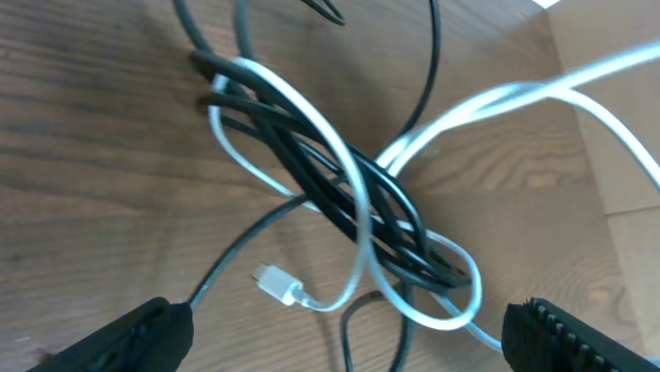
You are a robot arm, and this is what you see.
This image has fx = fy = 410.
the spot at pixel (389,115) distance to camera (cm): 38
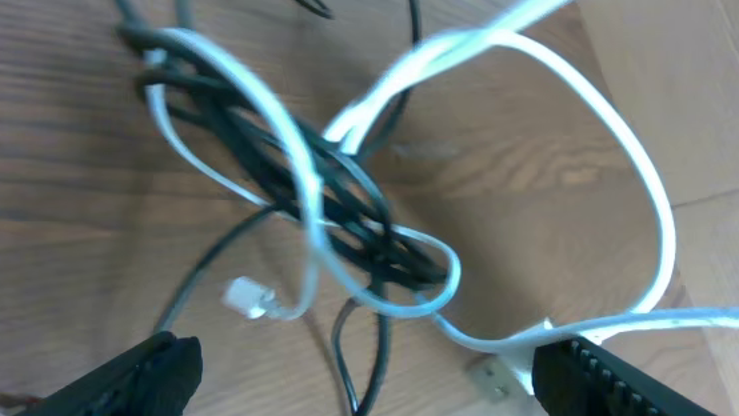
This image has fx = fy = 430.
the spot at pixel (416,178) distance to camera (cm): 36
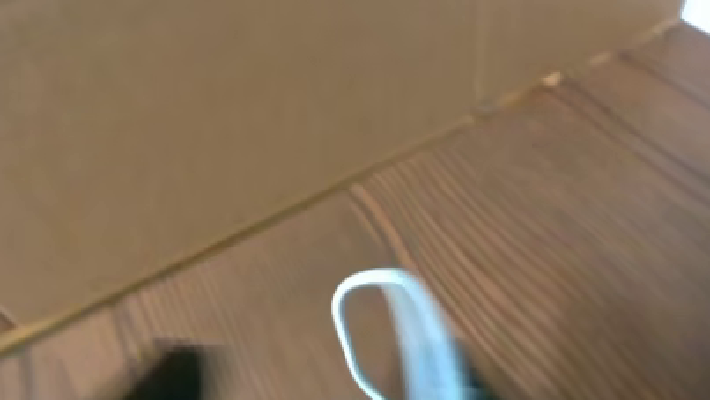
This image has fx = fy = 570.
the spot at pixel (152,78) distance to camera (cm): 31
